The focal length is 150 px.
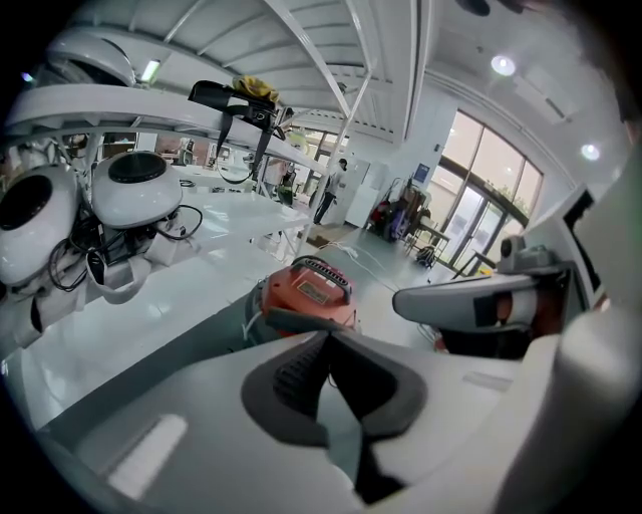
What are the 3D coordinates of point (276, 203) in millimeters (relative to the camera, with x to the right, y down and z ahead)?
(-389, -424, 1147)

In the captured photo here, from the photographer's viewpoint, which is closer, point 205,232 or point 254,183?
point 205,232

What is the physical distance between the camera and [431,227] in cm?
291.0

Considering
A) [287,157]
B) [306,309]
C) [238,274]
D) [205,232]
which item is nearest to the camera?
[306,309]

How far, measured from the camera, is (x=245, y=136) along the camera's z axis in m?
0.355

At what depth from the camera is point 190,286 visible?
72.3 cm

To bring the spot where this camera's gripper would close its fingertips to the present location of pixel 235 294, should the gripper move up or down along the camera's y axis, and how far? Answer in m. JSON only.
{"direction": "down", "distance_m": 0.182}

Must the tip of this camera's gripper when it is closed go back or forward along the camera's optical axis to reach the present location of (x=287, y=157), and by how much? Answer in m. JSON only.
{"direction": "forward", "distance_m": 0.485}

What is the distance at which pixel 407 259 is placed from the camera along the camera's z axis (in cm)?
268.7

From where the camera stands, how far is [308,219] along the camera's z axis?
110.4 centimetres

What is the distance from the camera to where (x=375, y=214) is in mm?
3497

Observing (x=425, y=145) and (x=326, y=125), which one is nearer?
(x=425, y=145)

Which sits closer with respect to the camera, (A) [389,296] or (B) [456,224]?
(A) [389,296]

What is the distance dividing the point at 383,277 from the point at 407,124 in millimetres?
3526

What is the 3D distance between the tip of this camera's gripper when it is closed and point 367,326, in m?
0.908

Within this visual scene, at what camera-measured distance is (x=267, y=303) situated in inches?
10.42

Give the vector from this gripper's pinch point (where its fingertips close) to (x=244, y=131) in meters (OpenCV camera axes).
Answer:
(-0.248, -0.427, 0.233)

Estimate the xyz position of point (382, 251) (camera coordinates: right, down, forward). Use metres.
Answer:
(1.005, -0.078, 2.526)

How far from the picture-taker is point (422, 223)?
119.20 inches

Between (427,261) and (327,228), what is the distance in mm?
2162

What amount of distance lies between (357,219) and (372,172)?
126.6 centimetres

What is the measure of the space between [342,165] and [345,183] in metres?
0.466

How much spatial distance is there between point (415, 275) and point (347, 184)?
8.893 feet

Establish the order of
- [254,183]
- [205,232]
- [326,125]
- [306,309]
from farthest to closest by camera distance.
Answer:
1. [326,125]
2. [254,183]
3. [205,232]
4. [306,309]

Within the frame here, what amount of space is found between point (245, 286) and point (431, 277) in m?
2.704

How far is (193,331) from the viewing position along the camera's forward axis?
45.1cm

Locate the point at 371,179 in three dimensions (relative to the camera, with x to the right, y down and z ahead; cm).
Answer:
(116.0, -190.5, 342.4)
